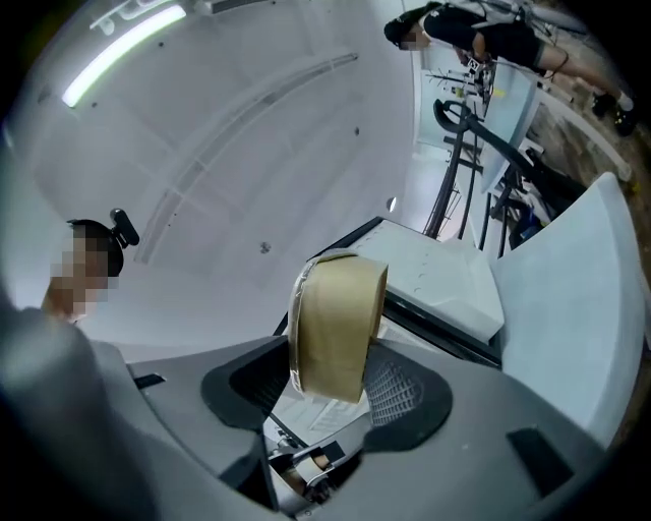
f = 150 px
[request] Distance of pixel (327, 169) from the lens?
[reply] approximately 3.02m
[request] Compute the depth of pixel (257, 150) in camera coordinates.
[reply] approximately 1.86m
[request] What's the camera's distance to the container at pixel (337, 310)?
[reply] approximately 0.09m
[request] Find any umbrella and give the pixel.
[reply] not in view
